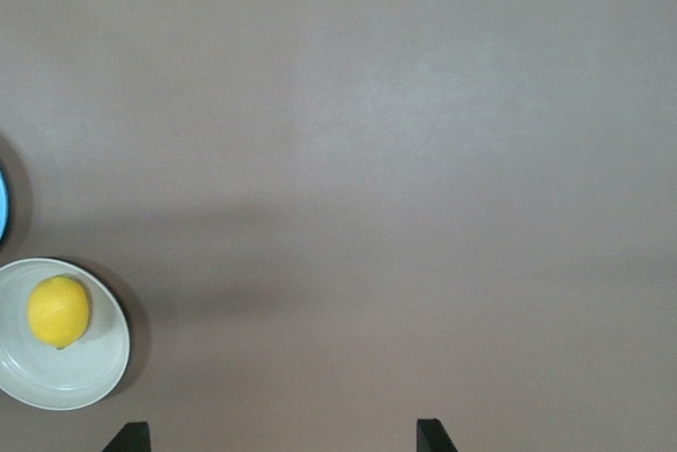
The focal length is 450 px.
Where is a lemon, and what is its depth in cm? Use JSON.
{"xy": [59, 300], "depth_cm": 51.3}
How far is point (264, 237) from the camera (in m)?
0.54
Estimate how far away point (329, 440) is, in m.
0.60
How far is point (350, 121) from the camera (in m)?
0.51
